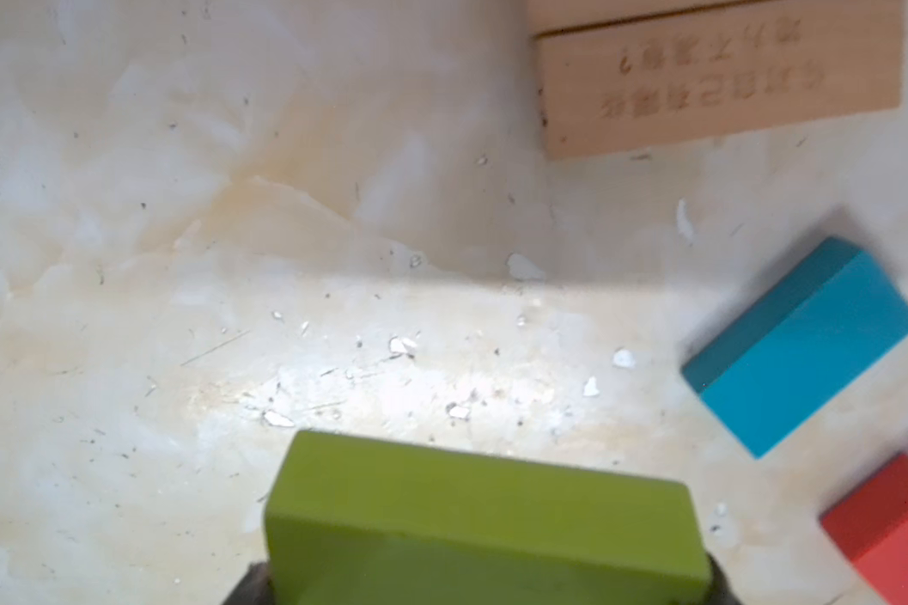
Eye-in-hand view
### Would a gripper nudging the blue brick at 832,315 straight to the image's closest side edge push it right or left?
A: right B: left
A

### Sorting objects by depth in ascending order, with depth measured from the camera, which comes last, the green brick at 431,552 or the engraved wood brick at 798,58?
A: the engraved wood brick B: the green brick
A

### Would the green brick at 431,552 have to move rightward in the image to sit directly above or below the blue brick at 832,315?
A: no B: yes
B

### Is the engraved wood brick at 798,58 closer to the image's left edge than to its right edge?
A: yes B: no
B

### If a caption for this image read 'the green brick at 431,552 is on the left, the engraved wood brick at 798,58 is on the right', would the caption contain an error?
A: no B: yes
A

